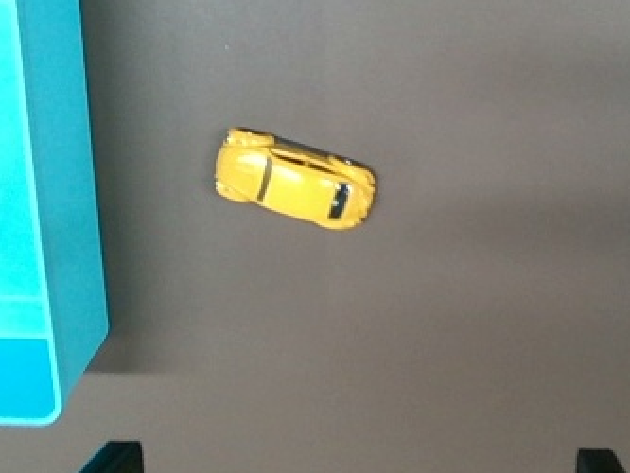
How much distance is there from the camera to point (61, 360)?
47.1 cm

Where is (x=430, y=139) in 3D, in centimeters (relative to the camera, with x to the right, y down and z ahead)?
(7.8, -6.6, 48.9)

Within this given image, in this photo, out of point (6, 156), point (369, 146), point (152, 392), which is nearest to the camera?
point (369, 146)

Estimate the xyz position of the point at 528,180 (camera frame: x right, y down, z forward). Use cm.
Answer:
(14.6, -3.8, 48.9)

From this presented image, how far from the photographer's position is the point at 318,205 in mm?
478

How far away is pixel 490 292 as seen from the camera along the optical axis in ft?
1.690

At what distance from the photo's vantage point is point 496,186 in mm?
493

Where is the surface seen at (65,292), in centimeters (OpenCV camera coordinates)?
(-15.2, 3.4, 47.3)

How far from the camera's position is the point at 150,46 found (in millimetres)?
495

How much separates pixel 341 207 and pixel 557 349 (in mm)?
193

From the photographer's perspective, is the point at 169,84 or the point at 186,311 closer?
the point at 169,84

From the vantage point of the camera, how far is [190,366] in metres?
0.559

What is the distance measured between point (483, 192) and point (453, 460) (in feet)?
0.695

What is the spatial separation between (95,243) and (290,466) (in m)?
0.222

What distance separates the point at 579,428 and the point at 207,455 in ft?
0.933

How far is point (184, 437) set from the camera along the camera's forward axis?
1.893ft

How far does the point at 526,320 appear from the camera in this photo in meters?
0.518

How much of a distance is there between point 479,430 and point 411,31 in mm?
297

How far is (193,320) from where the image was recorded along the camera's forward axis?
1.800 feet

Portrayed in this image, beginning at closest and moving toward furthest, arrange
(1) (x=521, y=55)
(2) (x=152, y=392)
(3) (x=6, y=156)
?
(1) (x=521, y=55) < (3) (x=6, y=156) < (2) (x=152, y=392)

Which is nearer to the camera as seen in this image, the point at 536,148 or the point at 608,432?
the point at 536,148

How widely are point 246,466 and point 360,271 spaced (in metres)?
0.182

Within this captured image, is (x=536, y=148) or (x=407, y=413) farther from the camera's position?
(x=407, y=413)
